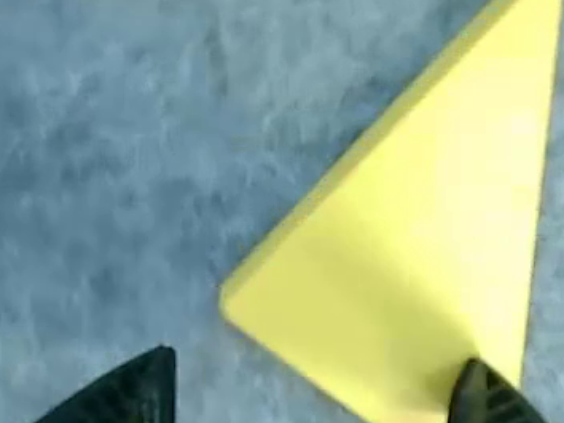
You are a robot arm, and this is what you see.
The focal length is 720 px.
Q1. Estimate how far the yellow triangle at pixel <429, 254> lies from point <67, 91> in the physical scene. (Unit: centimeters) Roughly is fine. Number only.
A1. 6

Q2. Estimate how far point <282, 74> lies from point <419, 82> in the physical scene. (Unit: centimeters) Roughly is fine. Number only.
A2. 2

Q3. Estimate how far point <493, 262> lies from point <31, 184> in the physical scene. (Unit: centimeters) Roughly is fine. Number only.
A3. 7

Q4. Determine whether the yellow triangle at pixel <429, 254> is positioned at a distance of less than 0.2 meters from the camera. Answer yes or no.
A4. Yes

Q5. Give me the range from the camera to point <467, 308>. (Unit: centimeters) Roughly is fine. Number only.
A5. 12

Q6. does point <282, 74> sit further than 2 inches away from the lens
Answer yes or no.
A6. Yes

